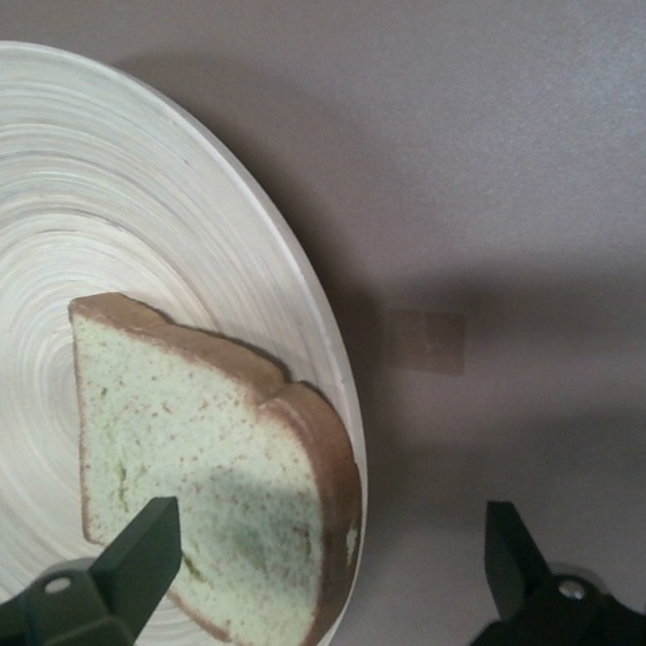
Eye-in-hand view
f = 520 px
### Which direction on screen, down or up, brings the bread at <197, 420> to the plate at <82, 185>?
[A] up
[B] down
[A]

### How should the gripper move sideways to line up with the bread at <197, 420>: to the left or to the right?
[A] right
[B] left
[B]

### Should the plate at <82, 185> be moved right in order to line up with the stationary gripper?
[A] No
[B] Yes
[B]

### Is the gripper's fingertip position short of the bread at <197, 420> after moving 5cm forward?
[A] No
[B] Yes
[A]

